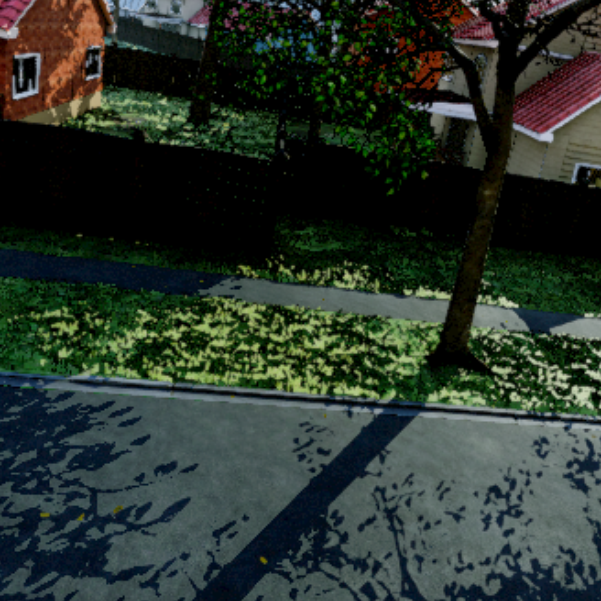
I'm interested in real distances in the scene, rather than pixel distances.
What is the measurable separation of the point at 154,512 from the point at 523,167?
1933cm

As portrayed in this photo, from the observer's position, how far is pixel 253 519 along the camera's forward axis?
25.0 ft

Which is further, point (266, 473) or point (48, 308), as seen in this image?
point (48, 308)

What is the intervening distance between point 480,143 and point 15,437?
2196 cm

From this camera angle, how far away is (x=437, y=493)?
8291mm

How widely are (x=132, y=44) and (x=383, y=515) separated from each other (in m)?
65.6

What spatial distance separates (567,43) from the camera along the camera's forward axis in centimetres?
2287

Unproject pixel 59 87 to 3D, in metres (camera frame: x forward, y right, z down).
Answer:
(22.70, -9.10, -8.30)

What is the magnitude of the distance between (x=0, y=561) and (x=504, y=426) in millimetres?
7023

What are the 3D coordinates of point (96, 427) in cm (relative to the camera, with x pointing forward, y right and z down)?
(872, -265, 159)

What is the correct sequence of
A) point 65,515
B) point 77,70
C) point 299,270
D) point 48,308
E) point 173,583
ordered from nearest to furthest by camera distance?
point 173,583, point 65,515, point 48,308, point 299,270, point 77,70

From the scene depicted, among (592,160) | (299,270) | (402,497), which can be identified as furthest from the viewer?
(592,160)

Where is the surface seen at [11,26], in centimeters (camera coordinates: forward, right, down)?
(1725, -838, -812)

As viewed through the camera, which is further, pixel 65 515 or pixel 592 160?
pixel 592 160

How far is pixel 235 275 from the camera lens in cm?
1334

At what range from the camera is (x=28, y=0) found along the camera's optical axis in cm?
1797

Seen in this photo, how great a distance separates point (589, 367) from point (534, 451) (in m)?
3.43

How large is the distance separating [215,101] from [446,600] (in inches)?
1266

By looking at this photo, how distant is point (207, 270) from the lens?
13.3 metres

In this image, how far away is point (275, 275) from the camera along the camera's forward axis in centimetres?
1355

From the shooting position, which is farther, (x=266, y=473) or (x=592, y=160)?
(x=592, y=160)

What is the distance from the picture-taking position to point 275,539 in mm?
7385

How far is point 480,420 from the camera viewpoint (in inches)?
390
